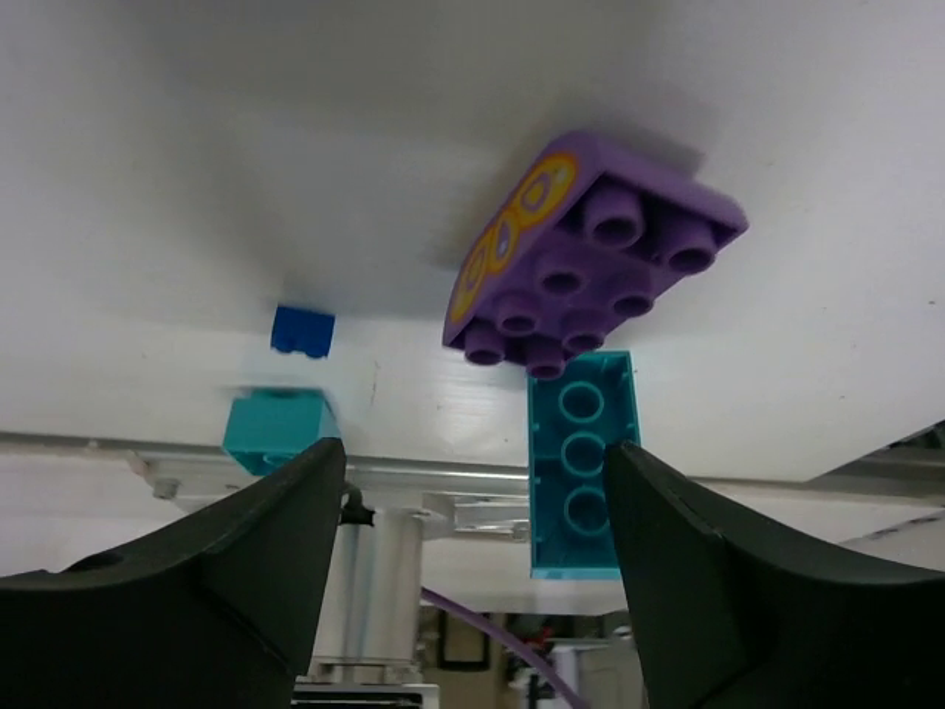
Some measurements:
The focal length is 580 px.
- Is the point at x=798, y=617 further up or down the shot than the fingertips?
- down
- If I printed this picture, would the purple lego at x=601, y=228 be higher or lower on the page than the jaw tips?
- higher
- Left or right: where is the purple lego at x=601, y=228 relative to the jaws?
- right
